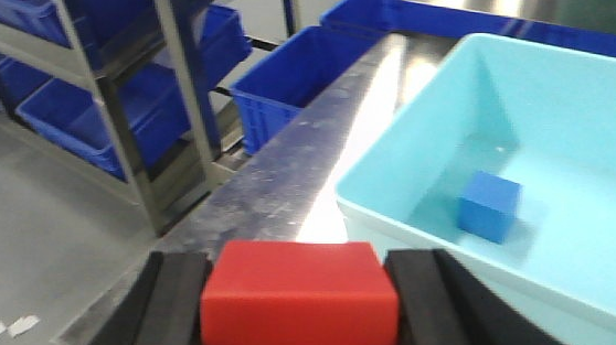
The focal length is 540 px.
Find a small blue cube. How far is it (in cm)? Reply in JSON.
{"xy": [491, 205], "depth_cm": 39.7}
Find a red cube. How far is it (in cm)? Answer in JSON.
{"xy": [298, 316], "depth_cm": 9.4}
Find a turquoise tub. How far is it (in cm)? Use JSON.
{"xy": [439, 137], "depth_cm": 46.1}
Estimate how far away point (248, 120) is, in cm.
111.9
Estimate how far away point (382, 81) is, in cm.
60.6
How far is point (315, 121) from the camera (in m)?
0.559
